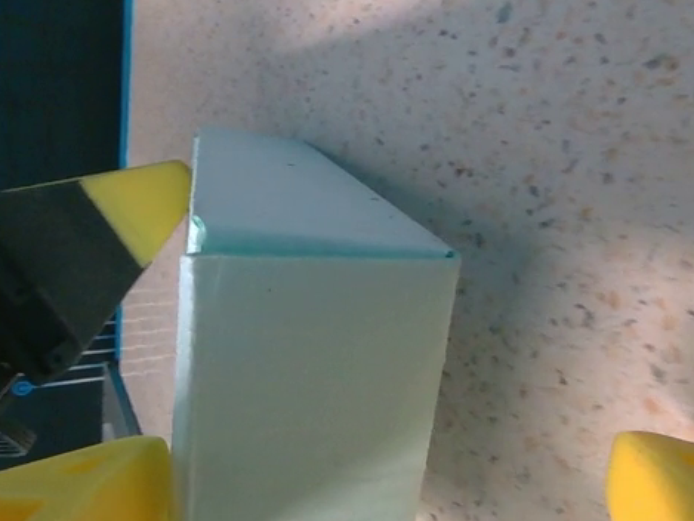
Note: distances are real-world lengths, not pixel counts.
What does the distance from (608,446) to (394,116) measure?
10.7 centimetres

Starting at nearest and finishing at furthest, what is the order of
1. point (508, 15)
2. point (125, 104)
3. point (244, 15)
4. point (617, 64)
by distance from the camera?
point (617, 64), point (508, 15), point (244, 15), point (125, 104)

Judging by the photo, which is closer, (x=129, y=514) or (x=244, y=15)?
(x=129, y=514)

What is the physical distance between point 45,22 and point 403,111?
0.521m

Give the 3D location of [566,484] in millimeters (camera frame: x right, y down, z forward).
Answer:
(47, 49, 124)

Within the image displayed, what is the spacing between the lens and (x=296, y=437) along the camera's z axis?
89 mm

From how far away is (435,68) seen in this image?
0.156m

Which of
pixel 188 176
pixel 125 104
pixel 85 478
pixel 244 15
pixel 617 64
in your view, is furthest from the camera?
pixel 125 104

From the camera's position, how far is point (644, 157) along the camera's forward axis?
105 millimetres

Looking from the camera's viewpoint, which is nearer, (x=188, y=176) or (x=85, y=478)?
(x=85, y=478)

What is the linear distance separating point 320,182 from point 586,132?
6.0 cm

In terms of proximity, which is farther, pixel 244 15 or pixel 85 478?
pixel 244 15

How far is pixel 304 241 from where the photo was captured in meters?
0.083

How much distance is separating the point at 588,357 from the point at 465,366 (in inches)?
1.53

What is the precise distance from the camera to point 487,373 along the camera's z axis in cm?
14.4

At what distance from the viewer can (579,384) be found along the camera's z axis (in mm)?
120

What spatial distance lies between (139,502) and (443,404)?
9.3 centimetres

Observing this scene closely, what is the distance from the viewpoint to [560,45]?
0.120m

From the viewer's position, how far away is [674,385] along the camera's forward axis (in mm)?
102

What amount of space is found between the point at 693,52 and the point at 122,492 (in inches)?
4.49

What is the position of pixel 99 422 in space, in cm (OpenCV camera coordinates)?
(-29.9, 19.6, 71.9)

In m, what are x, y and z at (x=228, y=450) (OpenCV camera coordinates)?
(-0.017, 0.028, 0.086)

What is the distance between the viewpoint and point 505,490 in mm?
140
